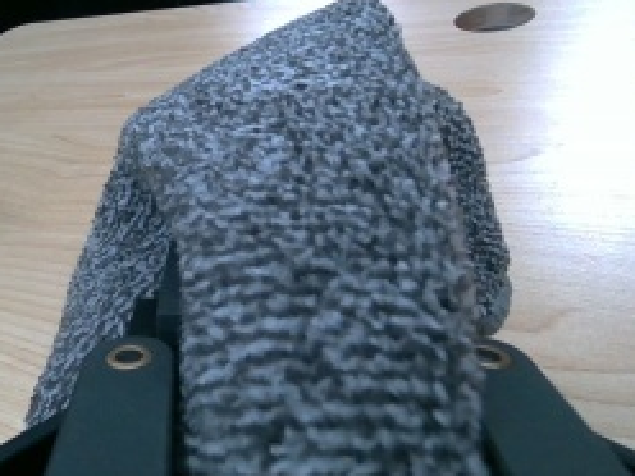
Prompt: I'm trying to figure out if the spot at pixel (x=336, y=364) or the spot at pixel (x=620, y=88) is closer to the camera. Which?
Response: spot at pixel (x=336, y=364)

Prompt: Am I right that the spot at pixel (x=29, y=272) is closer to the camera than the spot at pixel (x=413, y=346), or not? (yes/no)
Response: no

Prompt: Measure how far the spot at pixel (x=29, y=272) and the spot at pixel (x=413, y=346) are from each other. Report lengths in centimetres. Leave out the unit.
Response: 24.8

